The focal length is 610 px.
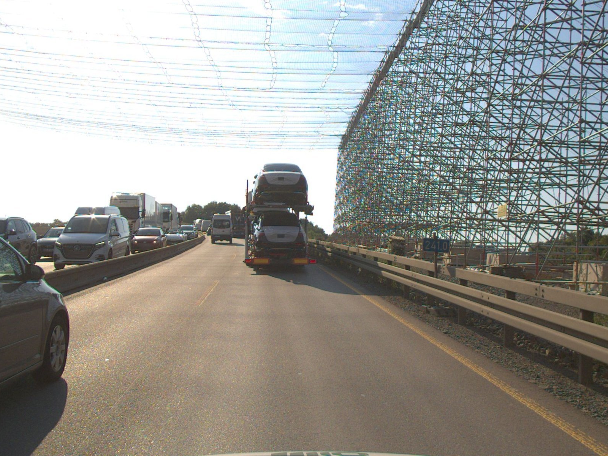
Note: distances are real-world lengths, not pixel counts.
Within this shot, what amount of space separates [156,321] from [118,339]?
1539mm

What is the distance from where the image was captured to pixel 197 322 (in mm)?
9897

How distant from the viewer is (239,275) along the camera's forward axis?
19.9 metres

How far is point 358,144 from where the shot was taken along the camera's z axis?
70947 millimetres

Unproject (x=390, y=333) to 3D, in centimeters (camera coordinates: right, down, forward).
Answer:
(129, 149, 919)

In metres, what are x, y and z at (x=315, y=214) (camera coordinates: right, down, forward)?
(0.42, -0.48, 22.77)

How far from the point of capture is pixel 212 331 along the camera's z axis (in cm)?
901

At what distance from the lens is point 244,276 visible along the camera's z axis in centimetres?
1931

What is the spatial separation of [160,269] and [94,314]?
11493mm

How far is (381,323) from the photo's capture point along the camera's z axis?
10.2 m

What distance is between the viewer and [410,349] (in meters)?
8.00

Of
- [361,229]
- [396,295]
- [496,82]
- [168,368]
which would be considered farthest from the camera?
[361,229]

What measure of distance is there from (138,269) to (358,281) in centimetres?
853

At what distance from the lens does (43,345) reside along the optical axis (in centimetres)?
552

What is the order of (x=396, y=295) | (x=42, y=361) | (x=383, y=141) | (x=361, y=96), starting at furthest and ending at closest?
(x=361, y=96), (x=383, y=141), (x=396, y=295), (x=42, y=361)

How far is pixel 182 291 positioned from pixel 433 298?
5.90 meters

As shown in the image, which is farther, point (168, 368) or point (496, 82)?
point (496, 82)

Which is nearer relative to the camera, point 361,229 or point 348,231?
point 361,229

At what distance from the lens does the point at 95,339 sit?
8194 millimetres

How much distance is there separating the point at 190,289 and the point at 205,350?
24.6 ft

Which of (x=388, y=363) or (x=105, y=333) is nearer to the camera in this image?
(x=388, y=363)

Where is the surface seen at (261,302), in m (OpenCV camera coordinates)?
(-0.89, 1.48, 12.78)

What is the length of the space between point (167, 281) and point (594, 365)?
1276 cm
